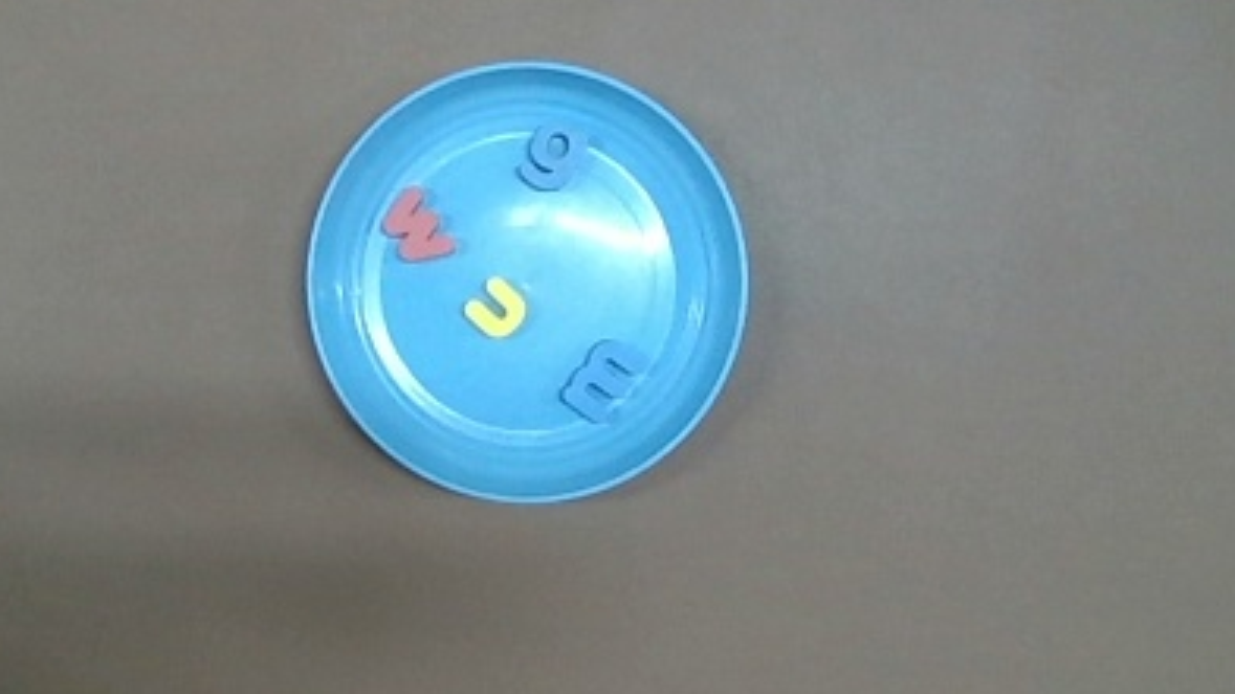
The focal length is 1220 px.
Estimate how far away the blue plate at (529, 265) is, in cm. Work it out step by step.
Actual size ≈ 19.6 cm
Edges: (309, 282), (746, 282)
Size in pixels = 746 - 309 = 437 px
Distance from the camera = focal length · actual size / size in pixels = 1220 · 19.6 / 437 = 54.7 cm
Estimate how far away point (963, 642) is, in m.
0.565
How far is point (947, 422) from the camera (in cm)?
56.4
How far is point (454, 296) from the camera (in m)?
0.562
